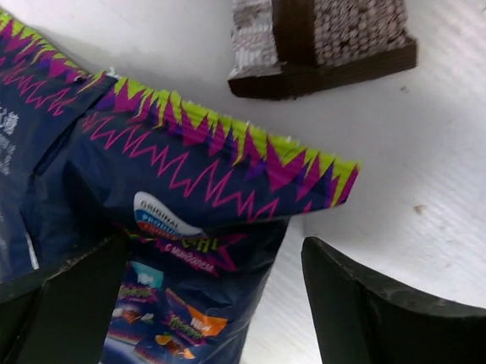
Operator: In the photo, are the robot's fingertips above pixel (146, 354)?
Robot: Yep.
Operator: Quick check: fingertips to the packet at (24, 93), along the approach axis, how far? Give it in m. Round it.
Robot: 0.05 meters.
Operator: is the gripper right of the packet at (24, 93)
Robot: Yep.
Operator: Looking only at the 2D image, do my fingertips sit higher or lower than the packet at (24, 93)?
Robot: Lower.
